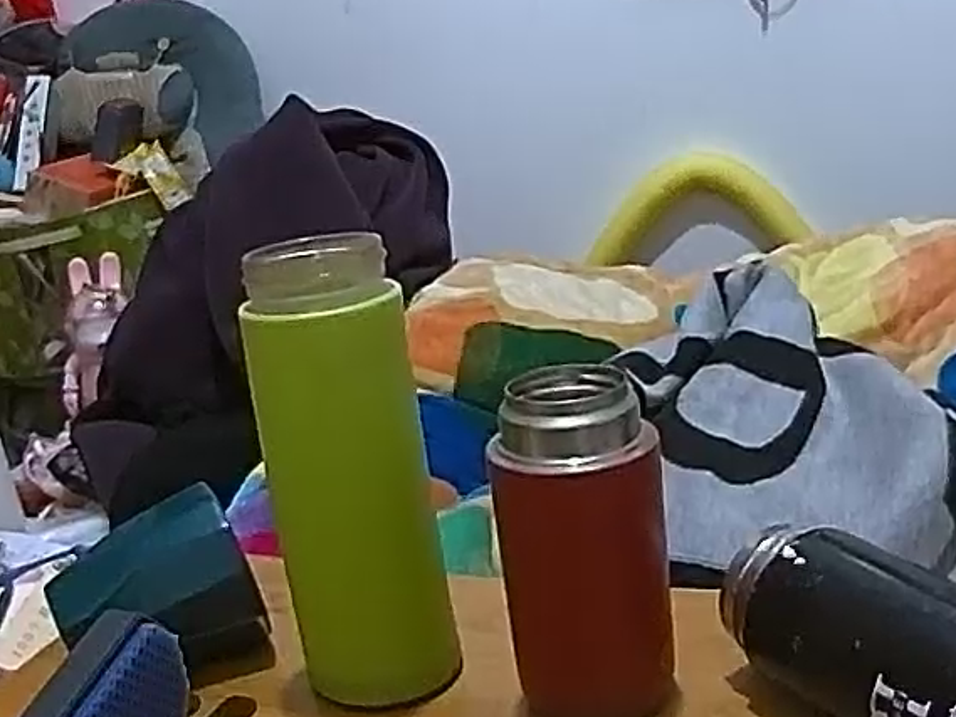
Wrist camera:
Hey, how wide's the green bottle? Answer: 5.9 cm.
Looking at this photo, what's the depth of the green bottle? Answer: 35.2 cm.
